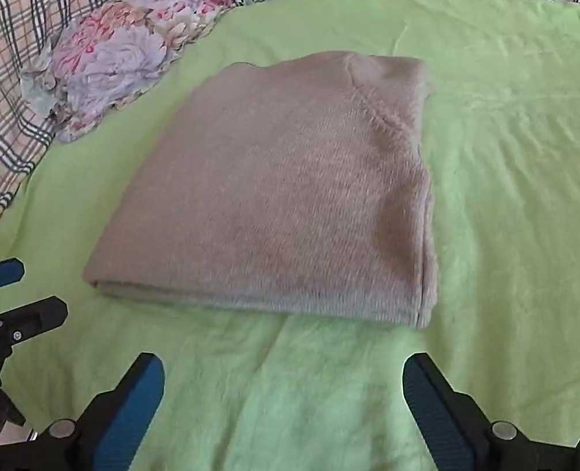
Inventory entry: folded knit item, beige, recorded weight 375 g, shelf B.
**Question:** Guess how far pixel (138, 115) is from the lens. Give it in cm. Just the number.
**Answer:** 46.9

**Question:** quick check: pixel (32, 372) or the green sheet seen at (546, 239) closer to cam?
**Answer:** green sheet seen at (546, 239)

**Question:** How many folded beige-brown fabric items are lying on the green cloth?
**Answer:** There is one.

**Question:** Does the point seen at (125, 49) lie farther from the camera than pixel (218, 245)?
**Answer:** yes

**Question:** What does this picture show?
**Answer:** A folded beige-brown piece of soft fabric lies on a light green cloth, with parts of a black gripper at the edges of the view.

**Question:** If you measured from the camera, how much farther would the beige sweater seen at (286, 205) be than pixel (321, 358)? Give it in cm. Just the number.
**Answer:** 3.6

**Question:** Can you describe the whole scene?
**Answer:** A folded beige-brown fabric item rests on a wrinkled light green sheet. Floral and plaid fabrics are visible in the upper left corner. Dark gripper parts show along the bottom and at the left edge.

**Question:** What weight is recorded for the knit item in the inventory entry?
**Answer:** The recorded weight is 375 g.

